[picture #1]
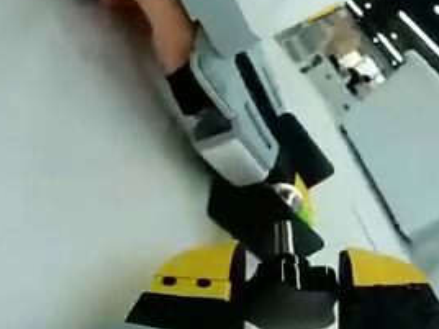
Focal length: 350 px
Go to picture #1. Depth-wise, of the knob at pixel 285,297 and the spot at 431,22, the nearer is the knob at pixel 285,297.
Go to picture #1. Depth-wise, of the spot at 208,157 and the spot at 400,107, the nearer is the spot at 208,157.
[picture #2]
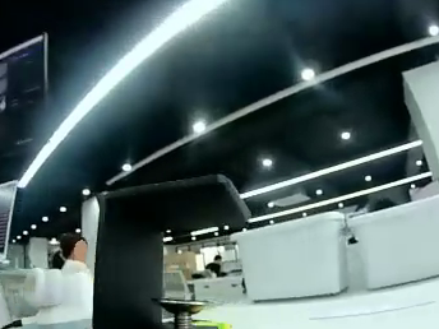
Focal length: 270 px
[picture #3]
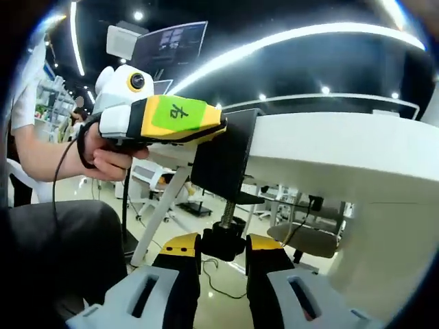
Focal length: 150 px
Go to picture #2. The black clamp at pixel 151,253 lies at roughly 11 cm from the camera.
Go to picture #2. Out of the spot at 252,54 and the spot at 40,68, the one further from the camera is the spot at 252,54.
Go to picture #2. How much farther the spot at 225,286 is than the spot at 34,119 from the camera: 228 cm.
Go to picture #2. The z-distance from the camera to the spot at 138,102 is 318 cm.
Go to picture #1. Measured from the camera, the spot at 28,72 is 11 cm away.
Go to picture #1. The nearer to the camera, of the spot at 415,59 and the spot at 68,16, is the spot at 68,16.
